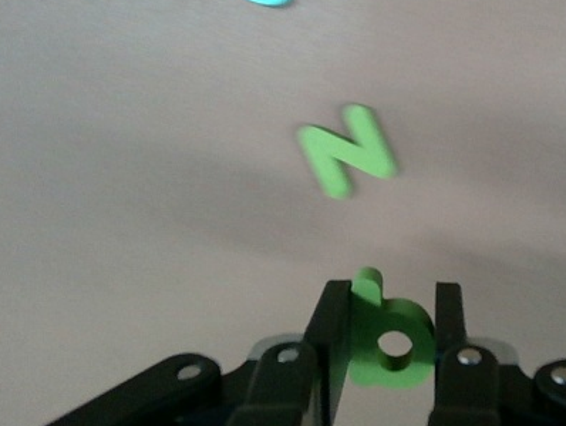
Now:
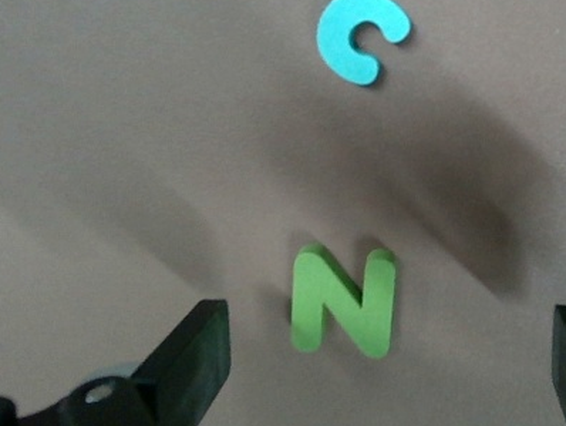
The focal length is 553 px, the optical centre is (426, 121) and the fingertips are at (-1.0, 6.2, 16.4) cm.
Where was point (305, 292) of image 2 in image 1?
[316, 156]
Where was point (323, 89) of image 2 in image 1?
[259, 21]
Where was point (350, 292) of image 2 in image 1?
[347, 141]
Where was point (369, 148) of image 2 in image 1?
[308, 44]
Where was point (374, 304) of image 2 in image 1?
[368, 140]
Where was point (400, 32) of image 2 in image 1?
out of view
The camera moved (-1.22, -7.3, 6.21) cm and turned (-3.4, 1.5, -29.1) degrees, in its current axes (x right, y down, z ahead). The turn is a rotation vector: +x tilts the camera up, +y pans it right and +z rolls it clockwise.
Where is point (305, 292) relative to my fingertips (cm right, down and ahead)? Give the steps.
Same point in image 1: (316, 156)
Lens distortion: small
Corrected for the turn = (316, 156) rotated by (3.4, -1.5, 29.1) degrees = (306, 63)
Parallax in y = 63 - 292 = -229 px
Pixels from centre = 63 - 121 = -58 px
Depth = (focal length * move down - pixels from centre * move ahead) / parallax = (553 * (-7.3) - (-58) * 6.21) / (-229) = (-4036.9 - (-360.18)) / (-229) = -3676.72 / (-229) = 16.1 cm
Right of the camera = (x - centre x) * depth / focal length = (305 - 426) * 16.1 / 553 = -3.5 cm
Down from the camera = (y - centre y) * depth / focal length = (292 - 121) * 16.1 / 553 = 5.0 cm
From the fingertips = (right, down, depth) - fingertips = (-3.5, 5.0, 16.1) - (-1.0, 6.2, 16.4) = (-2.5, -1.2, -0.3) cm
Would the fingertips close on that exact spot? maybe
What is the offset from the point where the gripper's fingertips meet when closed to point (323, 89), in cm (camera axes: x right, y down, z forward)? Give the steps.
Same point in image 1: (259, 21)
Lens distortion: small
Corrected for the turn = (259, 21) rotated by (3.4, -1.5, 29.1) degrees = (321, -87)
Parallax in y = -87 - 89 = -176 px
Pixels from centre = -87 - 121 = -208 px
Depth = (focal length * move down - pixels from centre * move ahead) / parallax = (553 * (-7.3) - (-208) * 6.21) / (-176) = (-4036.9 - (-1291.68)) / (-176) = -2745.22 / (-176) = 15.6 cm
Right of the camera = (x - centre x) * depth / focal length = (323 - 426) * 15.6 / 553 = -2.9 cm
Down from the camera = (y - centre y) * depth / focal length = (89 - 121) * 15.6 / 553 = -0.9 cm
From the fingertips = (right, down, depth) - fingertips = (-2.9, -0.9, 15.6) - (-1.0, 6.2, 16.4) = (-1.9, -7.1, -0.8) cm
Would the fingertips close on that exact spot? no
